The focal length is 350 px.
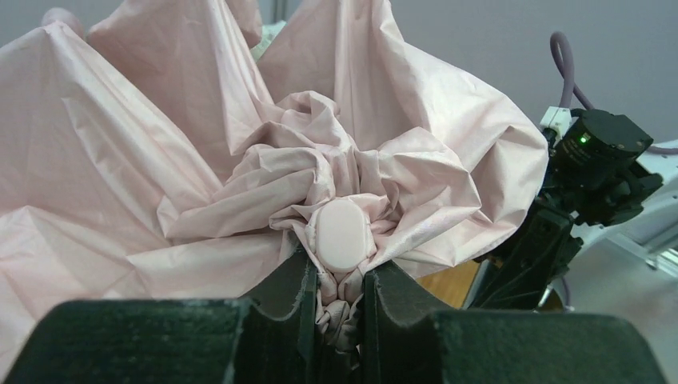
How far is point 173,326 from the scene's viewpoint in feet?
0.108

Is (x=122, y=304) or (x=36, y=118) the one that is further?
(x=36, y=118)

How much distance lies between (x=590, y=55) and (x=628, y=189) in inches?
15.75

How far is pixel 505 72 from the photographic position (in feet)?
2.262

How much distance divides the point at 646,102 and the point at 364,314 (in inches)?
29.58

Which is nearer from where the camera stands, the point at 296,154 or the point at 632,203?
the point at 296,154

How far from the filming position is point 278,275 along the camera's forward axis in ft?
0.311

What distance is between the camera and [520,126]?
164mm

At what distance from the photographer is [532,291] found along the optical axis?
28.8 cm

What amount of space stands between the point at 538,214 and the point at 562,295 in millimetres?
420

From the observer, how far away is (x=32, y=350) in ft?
0.105

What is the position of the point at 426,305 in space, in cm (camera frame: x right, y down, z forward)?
(1.8, 2.4, 7.6)

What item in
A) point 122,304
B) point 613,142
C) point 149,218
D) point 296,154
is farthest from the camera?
point 613,142

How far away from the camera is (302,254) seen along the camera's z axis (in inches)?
4.37

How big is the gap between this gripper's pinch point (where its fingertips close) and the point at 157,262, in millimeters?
85

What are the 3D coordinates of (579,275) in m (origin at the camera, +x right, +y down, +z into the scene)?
(0.436, 0.149, 0.637)

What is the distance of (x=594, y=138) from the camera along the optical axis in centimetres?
27.8

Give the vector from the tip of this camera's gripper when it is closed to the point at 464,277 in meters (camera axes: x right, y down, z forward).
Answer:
(0.202, 0.121, 0.434)

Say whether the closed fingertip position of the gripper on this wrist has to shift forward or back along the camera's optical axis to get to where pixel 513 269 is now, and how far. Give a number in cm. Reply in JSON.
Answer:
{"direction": "forward", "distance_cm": 13.5}

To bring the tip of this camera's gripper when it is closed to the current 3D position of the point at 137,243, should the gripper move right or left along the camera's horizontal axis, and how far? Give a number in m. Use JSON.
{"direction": "left", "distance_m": 0.101}

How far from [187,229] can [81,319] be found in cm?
12.7

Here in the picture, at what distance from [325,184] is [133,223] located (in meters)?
0.116

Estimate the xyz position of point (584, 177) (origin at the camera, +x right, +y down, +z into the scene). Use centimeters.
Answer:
(20.9, -1.6, 29.9)

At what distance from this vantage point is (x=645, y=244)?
28.16 inches

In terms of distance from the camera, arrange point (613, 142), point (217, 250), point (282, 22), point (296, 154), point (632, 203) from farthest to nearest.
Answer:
point (282, 22)
point (632, 203)
point (613, 142)
point (217, 250)
point (296, 154)

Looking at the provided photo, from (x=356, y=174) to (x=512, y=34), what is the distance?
2.214 feet

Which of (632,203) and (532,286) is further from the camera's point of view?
(632,203)
